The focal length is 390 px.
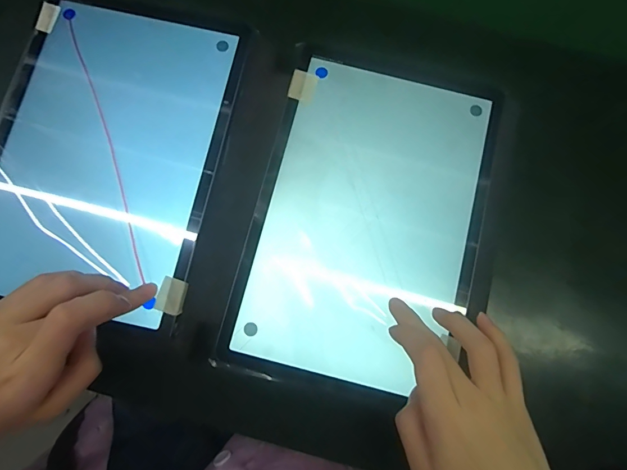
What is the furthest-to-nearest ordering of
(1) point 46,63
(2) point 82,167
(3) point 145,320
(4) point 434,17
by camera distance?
(4) point 434,17 > (2) point 82,167 > (1) point 46,63 > (3) point 145,320

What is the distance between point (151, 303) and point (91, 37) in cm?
22.3

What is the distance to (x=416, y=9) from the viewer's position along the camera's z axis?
0.38 m

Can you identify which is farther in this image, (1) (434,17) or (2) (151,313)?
(1) (434,17)

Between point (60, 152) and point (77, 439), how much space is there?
13.28 inches

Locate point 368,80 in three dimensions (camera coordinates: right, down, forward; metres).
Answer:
(0.044, -0.124, 0.310)

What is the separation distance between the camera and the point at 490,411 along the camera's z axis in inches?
8.47

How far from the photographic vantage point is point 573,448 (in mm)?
602

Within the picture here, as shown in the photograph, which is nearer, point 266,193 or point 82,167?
point 266,193

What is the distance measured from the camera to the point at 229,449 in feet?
1.37

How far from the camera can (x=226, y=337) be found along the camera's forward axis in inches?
10.78

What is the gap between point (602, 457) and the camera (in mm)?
551

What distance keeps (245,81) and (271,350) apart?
20.5cm

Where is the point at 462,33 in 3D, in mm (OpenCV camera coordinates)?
(145, -196, 378)

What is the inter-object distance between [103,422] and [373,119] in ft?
1.50

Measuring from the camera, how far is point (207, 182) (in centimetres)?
29.0

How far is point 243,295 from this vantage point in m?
0.28

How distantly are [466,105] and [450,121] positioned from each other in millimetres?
18

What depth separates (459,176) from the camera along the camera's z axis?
297mm

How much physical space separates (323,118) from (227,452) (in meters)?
0.35

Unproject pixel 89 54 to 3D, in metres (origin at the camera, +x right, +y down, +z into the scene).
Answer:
(-0.183, -0.148, 0.315)

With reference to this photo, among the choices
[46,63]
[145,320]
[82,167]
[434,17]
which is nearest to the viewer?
[145,320]

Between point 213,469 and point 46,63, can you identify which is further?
point 213,469
